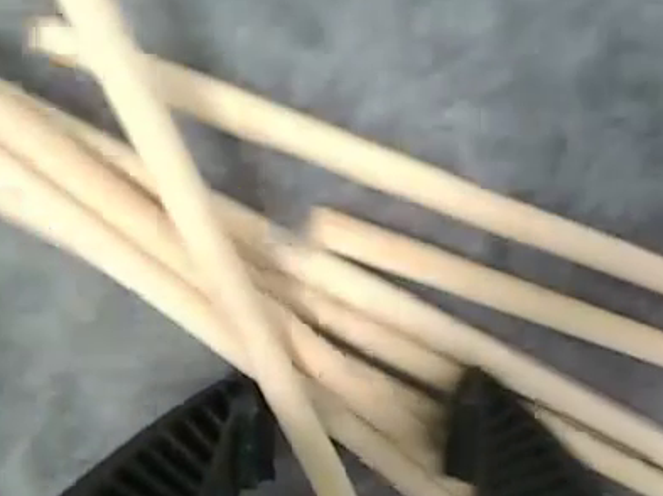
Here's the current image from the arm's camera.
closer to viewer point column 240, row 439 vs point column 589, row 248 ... point column 240, row 439
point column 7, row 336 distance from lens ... 12.3 cm
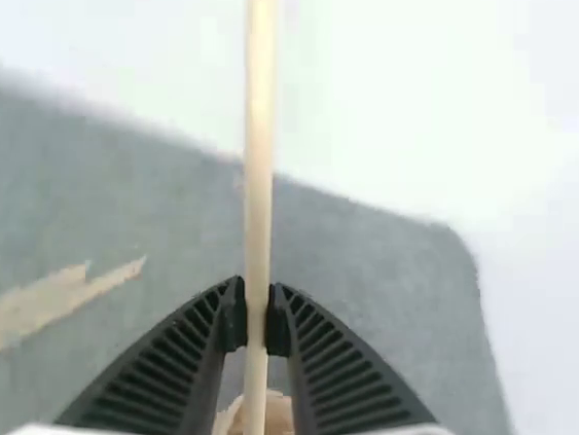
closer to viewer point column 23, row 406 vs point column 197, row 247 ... point column 23, row 406
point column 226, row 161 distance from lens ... 49.1 cm
